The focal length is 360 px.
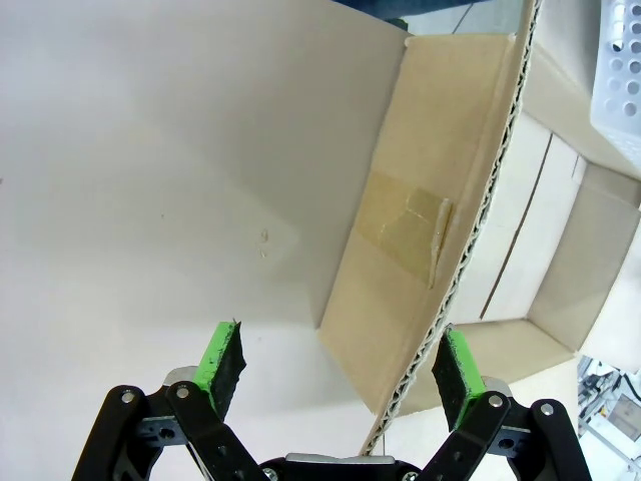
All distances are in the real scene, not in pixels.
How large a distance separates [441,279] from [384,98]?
146 millimetres

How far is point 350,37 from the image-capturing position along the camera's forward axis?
22.3 centimetres

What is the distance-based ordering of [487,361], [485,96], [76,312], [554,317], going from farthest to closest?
[554,317]
[487,361]
[76,312]
[485,96]

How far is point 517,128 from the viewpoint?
31.7 cm

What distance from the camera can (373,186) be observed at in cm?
26.1

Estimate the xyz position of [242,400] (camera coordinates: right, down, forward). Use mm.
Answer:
(-73, 145, 315)

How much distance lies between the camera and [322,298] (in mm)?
302

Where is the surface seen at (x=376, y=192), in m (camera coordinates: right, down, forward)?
(0.039, -0.038, 0.256)

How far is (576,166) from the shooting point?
38.8cm

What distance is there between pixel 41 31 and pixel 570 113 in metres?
0.408

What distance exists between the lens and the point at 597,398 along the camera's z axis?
5.377ft

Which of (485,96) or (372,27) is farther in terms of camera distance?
(372,27)

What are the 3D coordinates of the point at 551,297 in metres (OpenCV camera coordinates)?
(0.324, 0.072, 0.437)

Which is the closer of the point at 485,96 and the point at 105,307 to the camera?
the point at 485,96

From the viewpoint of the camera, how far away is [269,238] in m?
0.261

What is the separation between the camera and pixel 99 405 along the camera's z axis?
25.4 cm

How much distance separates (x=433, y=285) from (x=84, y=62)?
238 millimetres

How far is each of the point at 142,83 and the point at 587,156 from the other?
488 millimetres

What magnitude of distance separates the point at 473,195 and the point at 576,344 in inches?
15.35

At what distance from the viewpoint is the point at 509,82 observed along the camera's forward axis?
0.485 feet

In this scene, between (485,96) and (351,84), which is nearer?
(485,96)

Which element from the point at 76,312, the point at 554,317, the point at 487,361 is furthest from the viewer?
the point at 554,317

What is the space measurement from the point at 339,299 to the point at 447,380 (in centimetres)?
17.0
